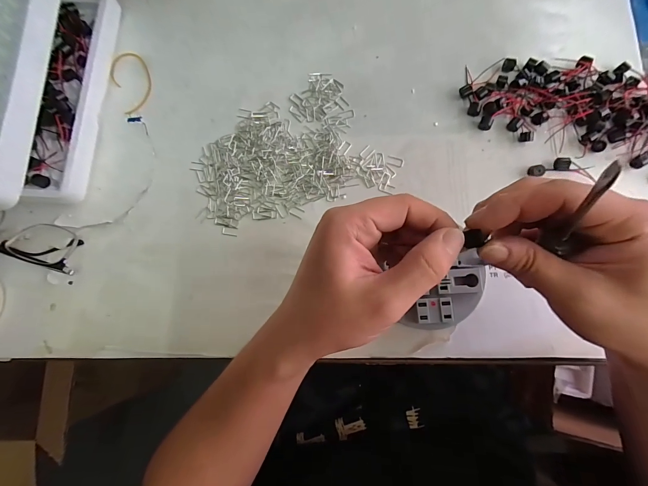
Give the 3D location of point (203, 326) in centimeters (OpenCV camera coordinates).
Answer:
(-11.4, 7.9, 29.6)

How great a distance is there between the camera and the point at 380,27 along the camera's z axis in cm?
34.2

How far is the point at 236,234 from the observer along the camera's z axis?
308 millimetres

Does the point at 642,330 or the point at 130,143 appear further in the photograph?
the point at 130,143

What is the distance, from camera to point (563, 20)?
1.095 feet

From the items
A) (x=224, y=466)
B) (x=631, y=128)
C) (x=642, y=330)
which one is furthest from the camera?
(x=631, y=128)

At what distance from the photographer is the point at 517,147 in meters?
0.312

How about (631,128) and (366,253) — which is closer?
(366,253)

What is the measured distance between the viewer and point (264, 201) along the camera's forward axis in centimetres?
31.4

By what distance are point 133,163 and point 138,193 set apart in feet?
0.109

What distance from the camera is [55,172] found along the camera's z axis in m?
0.309

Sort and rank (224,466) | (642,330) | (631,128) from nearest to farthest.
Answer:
(642,330), (224,466), (631,128)

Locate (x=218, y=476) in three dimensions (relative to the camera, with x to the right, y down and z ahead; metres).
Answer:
(-0.084, 0.187, 0.250)

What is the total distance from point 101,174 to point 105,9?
0.176 m

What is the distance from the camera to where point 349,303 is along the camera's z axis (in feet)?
0.553

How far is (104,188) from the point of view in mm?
319

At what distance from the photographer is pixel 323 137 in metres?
0.322

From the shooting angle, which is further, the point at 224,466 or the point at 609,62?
the point at 609,62

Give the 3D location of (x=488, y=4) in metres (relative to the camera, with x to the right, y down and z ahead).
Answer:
(0.179, -0.259, 0.339)

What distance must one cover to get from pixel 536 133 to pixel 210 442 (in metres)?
0.399

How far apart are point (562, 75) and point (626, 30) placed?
89 mm

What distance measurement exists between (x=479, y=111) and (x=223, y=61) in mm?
281

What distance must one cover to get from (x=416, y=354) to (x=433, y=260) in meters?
0.145
